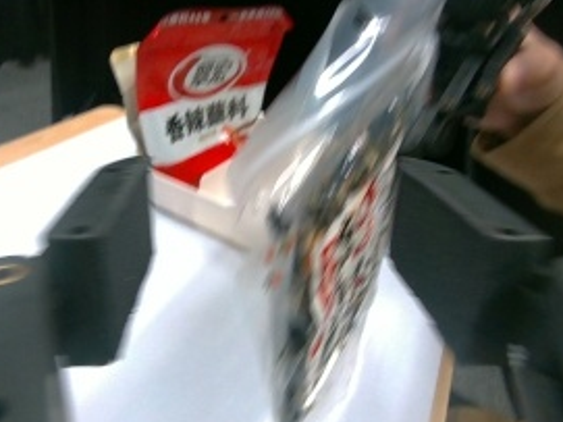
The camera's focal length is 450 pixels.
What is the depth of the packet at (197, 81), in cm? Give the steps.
Real size ≈ 17.1 cm
Endpoints: (166, 174), (223, 9)
Apparent size = √((223 − 166)² + (174 − 9)²) = 175 px
Distance from the camera = focal length × real size / apparent size = 450 × 17.1 / 175 = 44.0 cm
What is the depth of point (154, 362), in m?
0.341
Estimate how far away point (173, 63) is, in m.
0.415
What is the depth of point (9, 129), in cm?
192.4
